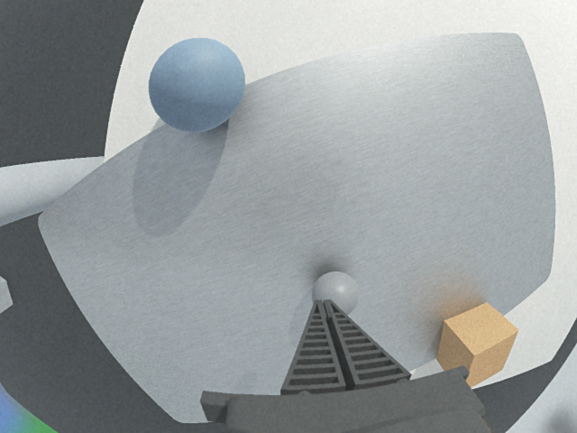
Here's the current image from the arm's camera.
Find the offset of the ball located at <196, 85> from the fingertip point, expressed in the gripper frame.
6.9 centimetres to the left; 12.7 centimetres up; 1.2 centimetres forward
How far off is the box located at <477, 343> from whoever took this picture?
18.6 centimetres
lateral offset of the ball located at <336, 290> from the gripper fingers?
1.9 centimetres to the right
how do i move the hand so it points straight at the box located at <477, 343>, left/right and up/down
17.7 centimetres to the right; 8.6 centimetres down
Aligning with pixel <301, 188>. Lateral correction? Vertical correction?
0.6 centimetres to the left; 6.0 centimetres up
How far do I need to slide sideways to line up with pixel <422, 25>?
10.8 centimetres to the right
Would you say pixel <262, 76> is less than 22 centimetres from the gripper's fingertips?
yes
